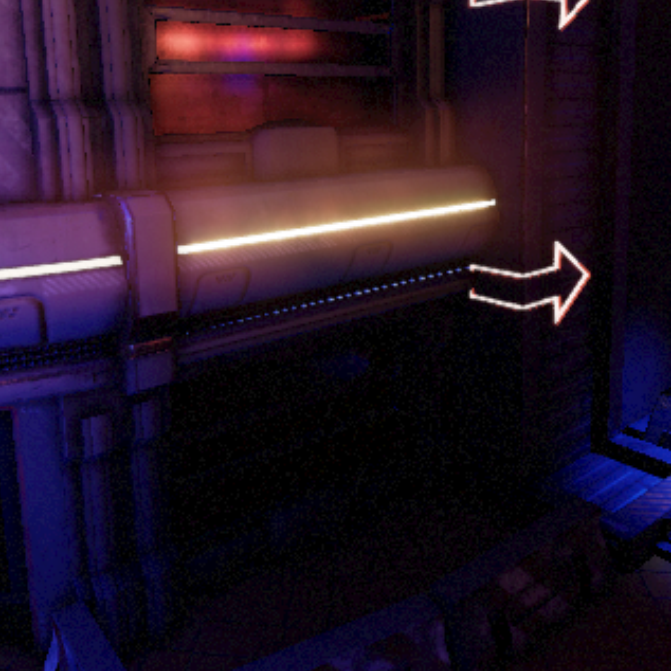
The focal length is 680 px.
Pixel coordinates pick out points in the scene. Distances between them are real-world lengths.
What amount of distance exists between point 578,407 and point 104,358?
23.6 ft

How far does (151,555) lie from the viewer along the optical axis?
7.54 metres

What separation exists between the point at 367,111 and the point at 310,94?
3.16ft

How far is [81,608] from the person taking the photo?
6803mm

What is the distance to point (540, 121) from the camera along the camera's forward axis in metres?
8.25

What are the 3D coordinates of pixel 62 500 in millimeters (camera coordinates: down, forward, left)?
(1558, 6954, 2721)

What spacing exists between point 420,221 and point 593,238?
3446 millimetres

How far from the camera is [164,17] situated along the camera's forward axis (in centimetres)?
648

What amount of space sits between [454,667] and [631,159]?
25.2ft

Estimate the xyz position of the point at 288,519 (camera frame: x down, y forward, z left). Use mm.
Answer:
(2147, 8804, 599)

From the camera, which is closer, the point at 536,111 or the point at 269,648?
the point at 269,648

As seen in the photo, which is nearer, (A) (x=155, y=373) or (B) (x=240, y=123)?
(A) (x=155, y=373)

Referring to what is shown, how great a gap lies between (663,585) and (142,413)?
6179 mm

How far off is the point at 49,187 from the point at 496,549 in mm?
5755

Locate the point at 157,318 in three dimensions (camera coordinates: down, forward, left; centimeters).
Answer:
(-19, 593, 157)

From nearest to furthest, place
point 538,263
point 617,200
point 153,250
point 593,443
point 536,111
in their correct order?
point 153,250, point 536,111, point 538,263, point 617,200, point 593,443

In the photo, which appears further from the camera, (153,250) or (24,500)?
(24,500)

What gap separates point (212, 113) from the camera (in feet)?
23.5

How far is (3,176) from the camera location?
5849 mm

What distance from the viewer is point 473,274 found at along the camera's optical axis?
9.24 meters

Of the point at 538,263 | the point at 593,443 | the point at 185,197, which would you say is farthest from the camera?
the point at 593,443

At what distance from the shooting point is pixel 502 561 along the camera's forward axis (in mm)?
7436

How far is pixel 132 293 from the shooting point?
5.72 meters
